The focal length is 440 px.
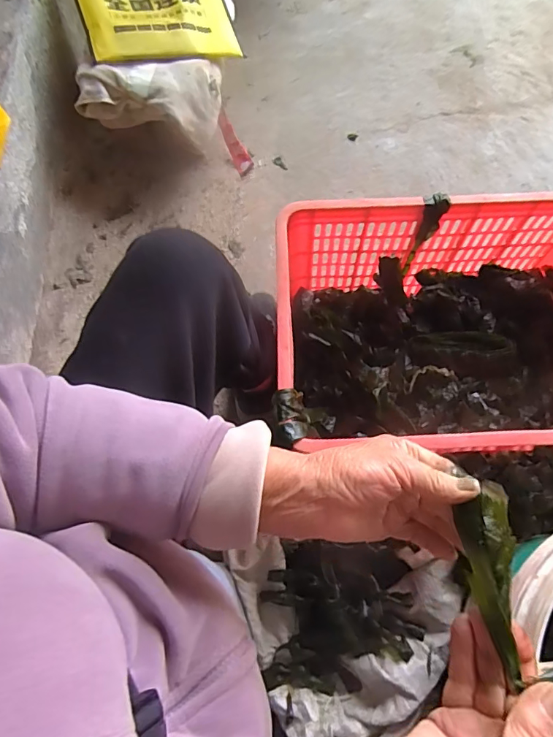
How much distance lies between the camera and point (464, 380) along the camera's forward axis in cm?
71.1

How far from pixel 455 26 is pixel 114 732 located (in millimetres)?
1537

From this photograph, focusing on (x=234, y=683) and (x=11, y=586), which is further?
(x=234, y=683)

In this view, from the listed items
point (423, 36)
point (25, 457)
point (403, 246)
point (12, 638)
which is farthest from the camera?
point (423, 36)

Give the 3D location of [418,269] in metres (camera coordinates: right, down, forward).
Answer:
(0.257, -0.181, 0.775)

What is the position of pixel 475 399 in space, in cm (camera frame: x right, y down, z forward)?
(31.7, 4.4, 70.0)

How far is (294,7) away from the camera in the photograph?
1.179 m

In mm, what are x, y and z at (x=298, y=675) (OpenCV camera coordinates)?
(31, 400, 631)

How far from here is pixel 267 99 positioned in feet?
3.572

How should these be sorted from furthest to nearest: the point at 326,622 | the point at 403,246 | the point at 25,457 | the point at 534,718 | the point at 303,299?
the point at 303,299 → the point at 403,246 → the point at 326,622 → the point at 25,457 → the point at 534,718

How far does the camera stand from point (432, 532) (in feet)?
1.094

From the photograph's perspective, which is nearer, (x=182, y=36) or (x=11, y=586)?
(x=11, y=586)

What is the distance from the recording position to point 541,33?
3.647ft

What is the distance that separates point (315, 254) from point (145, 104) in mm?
476

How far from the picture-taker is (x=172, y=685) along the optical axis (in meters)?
0.301

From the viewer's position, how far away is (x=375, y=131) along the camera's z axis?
1.027 metres

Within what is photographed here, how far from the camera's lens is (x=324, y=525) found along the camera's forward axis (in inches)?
11.73

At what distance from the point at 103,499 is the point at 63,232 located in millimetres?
779

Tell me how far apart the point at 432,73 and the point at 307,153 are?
0.423 metres

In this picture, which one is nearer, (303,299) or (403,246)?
(403,246)

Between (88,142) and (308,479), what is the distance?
1003 millimetres

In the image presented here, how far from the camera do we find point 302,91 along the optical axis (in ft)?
3.569

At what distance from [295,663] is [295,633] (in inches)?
1.38
